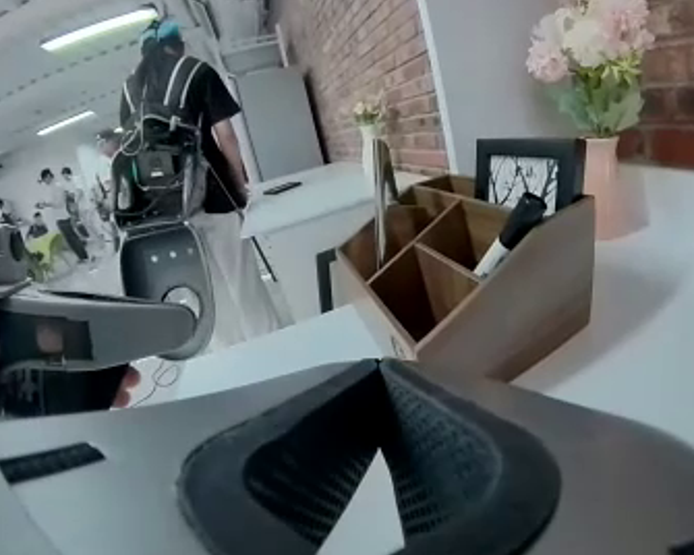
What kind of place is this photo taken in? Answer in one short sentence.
It is an indoor room with white counters and people in the background.
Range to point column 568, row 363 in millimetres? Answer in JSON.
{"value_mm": 209}
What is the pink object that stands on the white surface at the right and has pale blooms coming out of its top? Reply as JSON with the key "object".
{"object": "vase"}
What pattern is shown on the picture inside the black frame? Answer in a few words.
Dark bare branches on white
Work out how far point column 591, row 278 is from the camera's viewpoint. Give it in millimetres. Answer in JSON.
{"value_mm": 208}
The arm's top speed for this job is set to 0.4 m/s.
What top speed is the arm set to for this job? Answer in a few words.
0.4 m/s
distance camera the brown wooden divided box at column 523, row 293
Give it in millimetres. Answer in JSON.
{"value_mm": 188}
